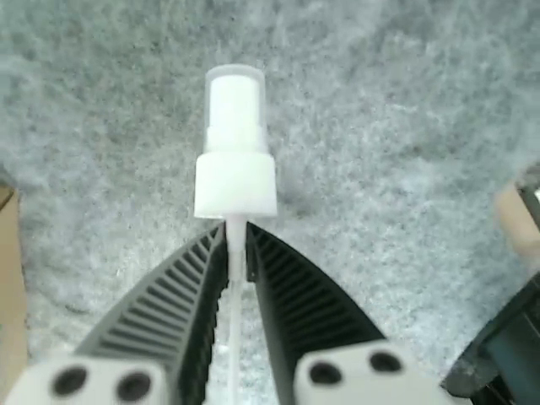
The distance between the camera and the surface at (x=162, y=349) comes out to 8.6 cm.
In the real scene, the surface at (x=12, y=87) and the surface at (x=27, y=50) are separated by 1.7 cm, point to point.
The camera is separated from the surface at (x=123, y=96) by 15.2 cm.
